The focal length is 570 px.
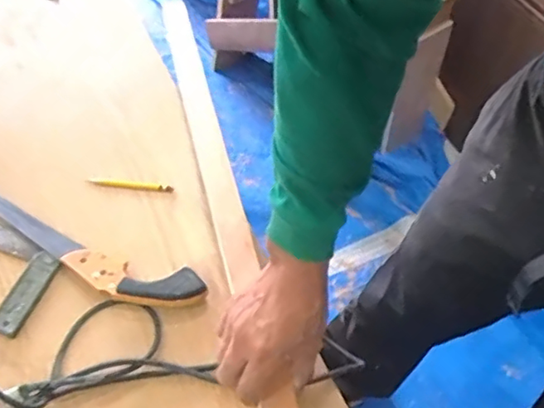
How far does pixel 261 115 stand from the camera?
1.734m

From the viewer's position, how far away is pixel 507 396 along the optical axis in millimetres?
1287

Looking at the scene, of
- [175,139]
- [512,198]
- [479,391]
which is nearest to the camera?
[512,198]

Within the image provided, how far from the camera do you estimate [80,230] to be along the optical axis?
2.303 feet

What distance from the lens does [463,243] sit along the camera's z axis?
65.8 centimetres

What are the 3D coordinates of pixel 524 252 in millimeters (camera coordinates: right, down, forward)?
(249, 48, 584)

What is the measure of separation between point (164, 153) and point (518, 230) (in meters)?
0.594

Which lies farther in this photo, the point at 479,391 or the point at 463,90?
the point at 463,90

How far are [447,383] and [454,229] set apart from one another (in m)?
0.738

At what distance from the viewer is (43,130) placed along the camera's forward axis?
0.919 m

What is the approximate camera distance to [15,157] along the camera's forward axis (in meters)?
0.893

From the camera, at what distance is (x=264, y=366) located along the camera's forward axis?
1.787ft

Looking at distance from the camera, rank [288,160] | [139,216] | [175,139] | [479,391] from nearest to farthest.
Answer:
[288,160]
[139,216]
[175,139]
[479,391]

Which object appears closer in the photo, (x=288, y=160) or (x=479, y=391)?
(x=288, y=160)

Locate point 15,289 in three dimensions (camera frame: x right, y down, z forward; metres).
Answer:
(-0.301, 0.100, 0.657)

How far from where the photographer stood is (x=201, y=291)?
0.658 meters

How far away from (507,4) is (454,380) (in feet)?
3.043

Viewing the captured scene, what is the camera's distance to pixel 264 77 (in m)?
1.861

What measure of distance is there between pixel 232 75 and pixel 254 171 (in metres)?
0.414

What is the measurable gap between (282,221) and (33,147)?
560 mm

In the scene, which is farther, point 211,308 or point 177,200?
point 177,200

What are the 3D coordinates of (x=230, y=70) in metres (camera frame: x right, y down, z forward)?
(-0.135, -0.435, 1.872)

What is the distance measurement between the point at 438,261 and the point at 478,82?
3.576 feet
